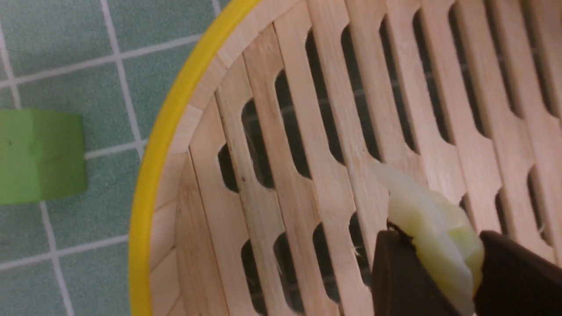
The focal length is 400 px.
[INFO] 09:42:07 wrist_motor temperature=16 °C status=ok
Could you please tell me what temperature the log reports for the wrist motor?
The log reports a wrist motor temperature of 16 °C.
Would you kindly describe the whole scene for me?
A round tray of light wooden slats with a yellow rim sits on a green surface marked with a grid of pale lines. A pale green and white object is at the dark gripper fingers at the bottom of the view, above the slats. A bright green block lies on the surface at the left.
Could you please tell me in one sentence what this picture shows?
A dark gripper is at a pale green and white object over a round, slatted wooden tray with a yellow rim, with a green block nearby.
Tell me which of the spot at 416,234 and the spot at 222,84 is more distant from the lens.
spot at 222,84
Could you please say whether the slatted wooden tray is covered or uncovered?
Uncovered
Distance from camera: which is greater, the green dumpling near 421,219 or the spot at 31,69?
spot at 31,69
